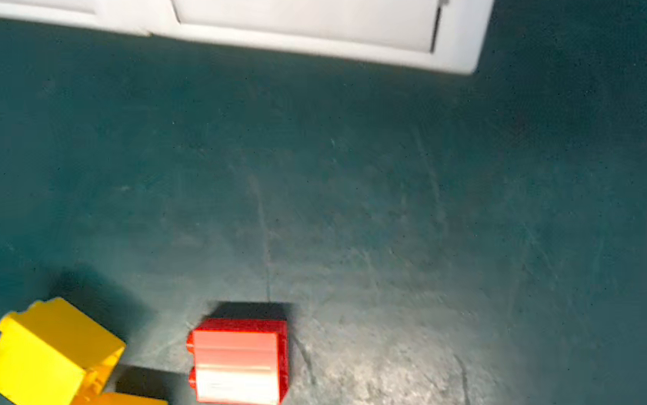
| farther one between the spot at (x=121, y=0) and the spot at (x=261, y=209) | the spot at (x=261, y=209) |
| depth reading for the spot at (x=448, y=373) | 8.7 inches |
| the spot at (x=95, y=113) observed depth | 9.4 inches |
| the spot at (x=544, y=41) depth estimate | 8.1 inches |
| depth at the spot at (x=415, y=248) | 8.6 inches |
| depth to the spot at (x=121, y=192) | 9.4 inches |
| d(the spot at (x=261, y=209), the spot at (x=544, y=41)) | 5.1 inches |
